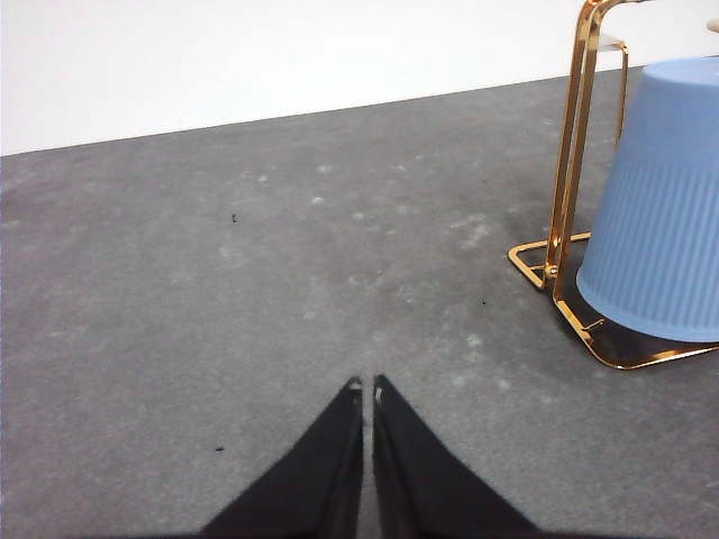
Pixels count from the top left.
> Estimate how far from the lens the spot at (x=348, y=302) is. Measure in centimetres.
33.9 cm
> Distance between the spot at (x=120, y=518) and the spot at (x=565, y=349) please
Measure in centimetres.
23.8 cm
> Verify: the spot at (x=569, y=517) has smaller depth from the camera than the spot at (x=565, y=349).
yes
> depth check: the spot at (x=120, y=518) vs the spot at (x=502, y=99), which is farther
the spot at (x=502, y=99)
